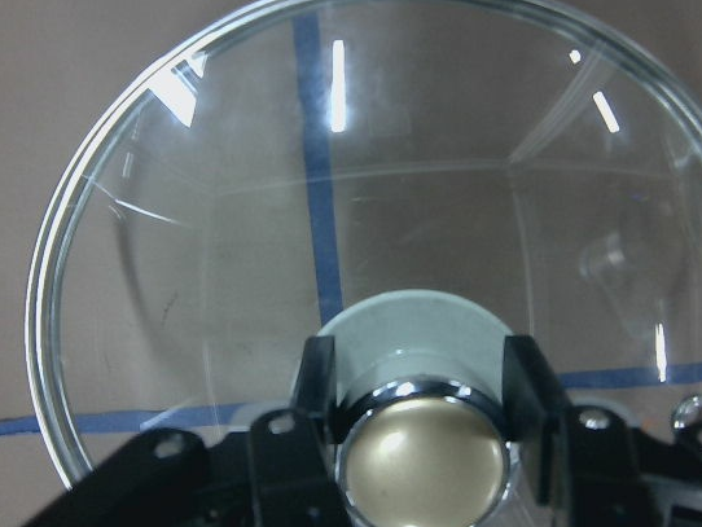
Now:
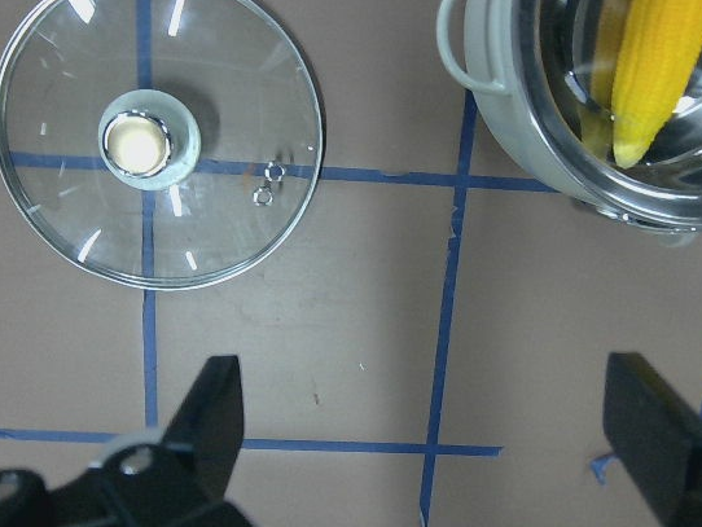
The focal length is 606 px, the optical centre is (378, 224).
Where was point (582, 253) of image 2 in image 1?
out of view
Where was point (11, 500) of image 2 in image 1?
on the gripper
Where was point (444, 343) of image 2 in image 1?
out of view
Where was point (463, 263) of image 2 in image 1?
out of view
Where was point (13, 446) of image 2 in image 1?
out of view
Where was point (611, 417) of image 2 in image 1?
on the gripper
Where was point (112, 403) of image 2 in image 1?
out of view
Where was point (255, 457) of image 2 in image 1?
out of view
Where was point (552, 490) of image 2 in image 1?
out of view
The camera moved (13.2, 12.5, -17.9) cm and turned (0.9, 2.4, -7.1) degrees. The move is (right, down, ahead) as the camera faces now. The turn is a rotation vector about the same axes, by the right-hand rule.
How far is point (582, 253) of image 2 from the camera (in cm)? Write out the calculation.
Match in image 1: out of view, so can't triangulate
Estimated depth: about 48.7 cm
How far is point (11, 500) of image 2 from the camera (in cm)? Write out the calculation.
Match in image 1: it moves with the camera, so can't triangulate
Estimated depth: about 9.0 cm
